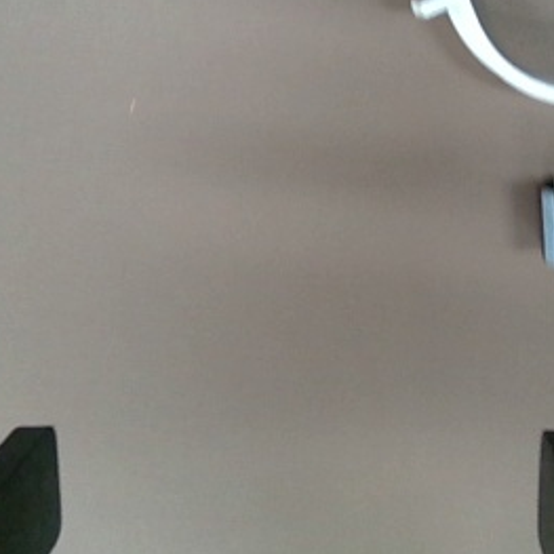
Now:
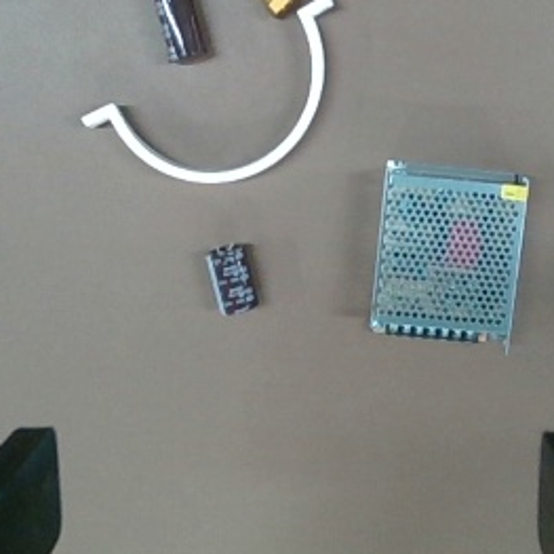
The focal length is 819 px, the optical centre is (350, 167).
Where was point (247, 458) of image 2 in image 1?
[527, 414]
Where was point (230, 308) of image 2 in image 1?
out of view
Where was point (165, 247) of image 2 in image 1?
[479, 172]
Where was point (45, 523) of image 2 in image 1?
on the gripper
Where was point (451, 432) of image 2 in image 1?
out of view
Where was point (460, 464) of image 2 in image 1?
out of view
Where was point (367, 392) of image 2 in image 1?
out of view
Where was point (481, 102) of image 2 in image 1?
out of view
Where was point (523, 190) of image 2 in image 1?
out of view
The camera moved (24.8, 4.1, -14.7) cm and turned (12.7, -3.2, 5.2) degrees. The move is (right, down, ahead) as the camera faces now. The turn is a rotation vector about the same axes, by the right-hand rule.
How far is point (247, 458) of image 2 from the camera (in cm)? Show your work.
Match in image 1: (527, 414)
Lens distortion: small
With the camera's turn undone = (527, 414) rotated by (-12.7, 3.2, -5.2) degrees = (629, 613)
Parallax in x = 629 - 247 = 382 px
Pixels from centre = 629 - 350 = 279 px
Depth = (focal length * move right - pixels from centre * move ahead) / parallax = (819 * 24.8 - 279 * (-14.7)) / 382 = (20311.2 - (-4101.3)) / 382 = 24412.5 / 382 = 63.9 cm
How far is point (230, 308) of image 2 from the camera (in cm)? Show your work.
Match in image 1: out of view, so can't triangulate
Depth ≈ 59.7 cm
